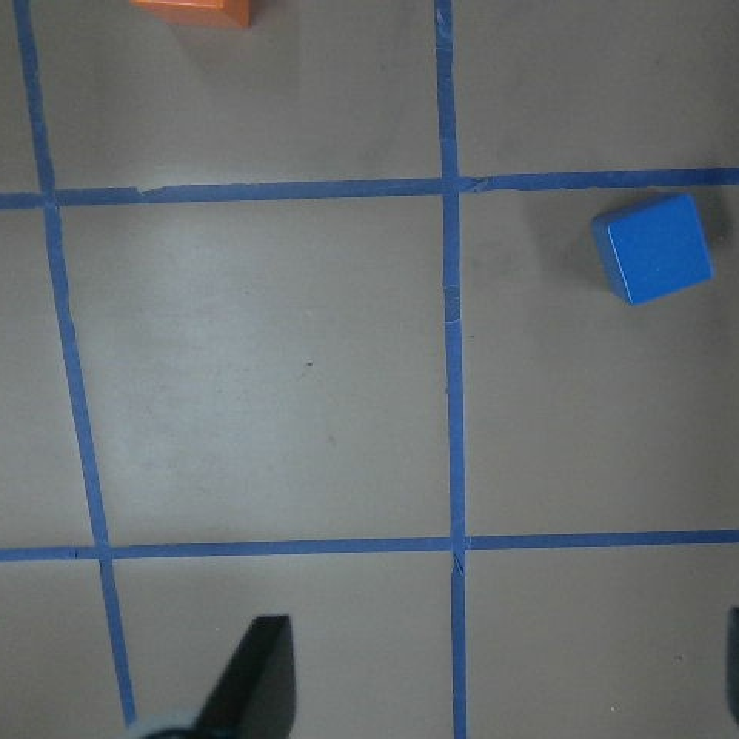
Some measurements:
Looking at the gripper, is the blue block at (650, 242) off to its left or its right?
right
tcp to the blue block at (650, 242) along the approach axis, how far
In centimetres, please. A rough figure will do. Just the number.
25
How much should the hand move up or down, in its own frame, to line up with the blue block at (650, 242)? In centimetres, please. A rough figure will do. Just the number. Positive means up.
10
